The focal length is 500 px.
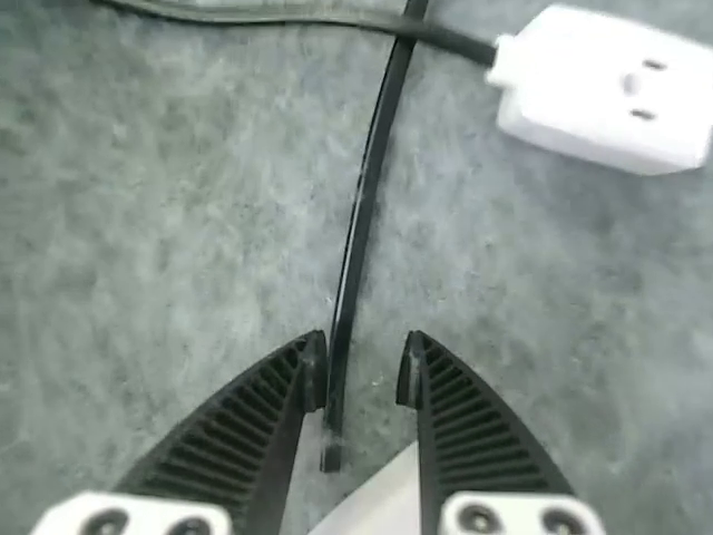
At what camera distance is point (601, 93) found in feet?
0.385

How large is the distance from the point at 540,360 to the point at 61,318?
12.6 cm

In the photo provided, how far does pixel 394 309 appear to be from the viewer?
13.5cm

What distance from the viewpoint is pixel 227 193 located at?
12.9 cm

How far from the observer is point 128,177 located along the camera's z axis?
126 mm

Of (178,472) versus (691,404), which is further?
(691,404)

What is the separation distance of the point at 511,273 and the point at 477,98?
48 mm

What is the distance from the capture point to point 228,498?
0.259 feet

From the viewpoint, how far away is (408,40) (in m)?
0.131

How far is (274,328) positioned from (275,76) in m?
0.065

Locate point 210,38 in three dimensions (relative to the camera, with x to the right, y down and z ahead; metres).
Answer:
(-0.040, -0.058, 0.127)

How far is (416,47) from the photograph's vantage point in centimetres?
13.3

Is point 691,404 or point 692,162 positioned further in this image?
point 691,404

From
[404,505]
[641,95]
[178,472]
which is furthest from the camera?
[404,505]

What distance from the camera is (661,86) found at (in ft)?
0.387

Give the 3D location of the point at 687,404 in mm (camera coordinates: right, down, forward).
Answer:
(93, 40, 146)

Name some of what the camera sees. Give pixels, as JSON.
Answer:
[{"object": "thin black cable", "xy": [374, 190]}]

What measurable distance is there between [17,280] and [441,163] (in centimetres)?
11.1
